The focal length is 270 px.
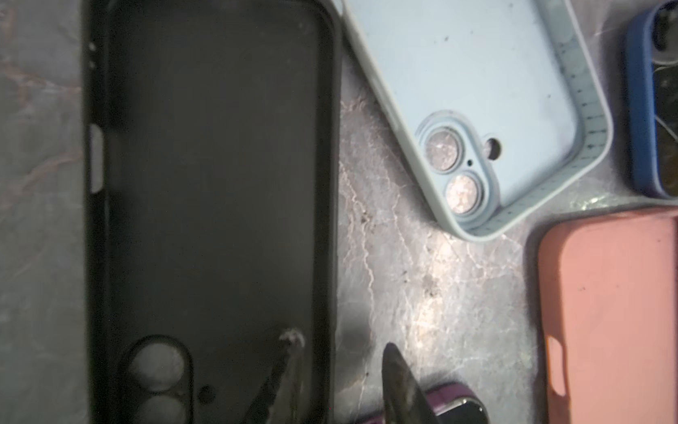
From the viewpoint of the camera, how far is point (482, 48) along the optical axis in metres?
0.098

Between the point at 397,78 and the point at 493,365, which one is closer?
the point at 397,78

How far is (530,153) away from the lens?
4.19 inches

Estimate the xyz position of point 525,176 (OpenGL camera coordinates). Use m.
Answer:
(0.074, 0.014, -0.107)

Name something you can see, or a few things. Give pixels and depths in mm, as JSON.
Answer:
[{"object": "black case", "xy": [210, 168], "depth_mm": 91}]

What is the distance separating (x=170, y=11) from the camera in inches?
3.29

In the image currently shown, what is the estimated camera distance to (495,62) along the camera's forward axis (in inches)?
3.91

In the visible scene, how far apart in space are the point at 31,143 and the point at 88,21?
40 millimetres

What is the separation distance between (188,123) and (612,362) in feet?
0.637

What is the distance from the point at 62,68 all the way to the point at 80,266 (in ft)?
0.192

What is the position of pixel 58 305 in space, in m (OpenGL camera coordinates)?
(-0.091, -0.028, -0.090)

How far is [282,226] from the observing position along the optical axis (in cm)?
9.7

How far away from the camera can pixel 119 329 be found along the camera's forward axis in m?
0.092

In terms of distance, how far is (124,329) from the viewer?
0.092 meters

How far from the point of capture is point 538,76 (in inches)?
4.05

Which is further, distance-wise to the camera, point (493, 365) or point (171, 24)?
point (493, 365)

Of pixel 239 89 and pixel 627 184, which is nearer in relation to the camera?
pixel 239 89

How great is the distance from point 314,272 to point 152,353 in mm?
61
